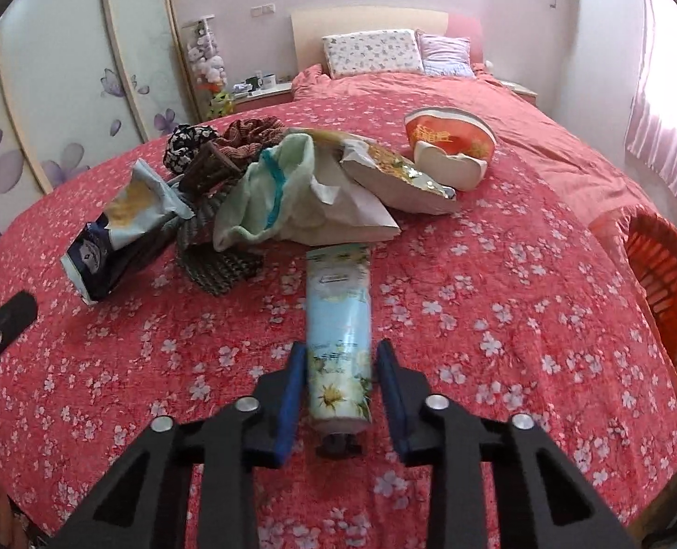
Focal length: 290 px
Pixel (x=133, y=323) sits 0.147 meters from the camera.
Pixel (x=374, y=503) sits 0.083 meters from the camera.
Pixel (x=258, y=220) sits 0.150 meters from the camera.
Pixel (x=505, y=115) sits 1.059 meters from the camera.
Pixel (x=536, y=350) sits 0.116 meters from the camera.
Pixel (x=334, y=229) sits 0.153 meters from the camera.
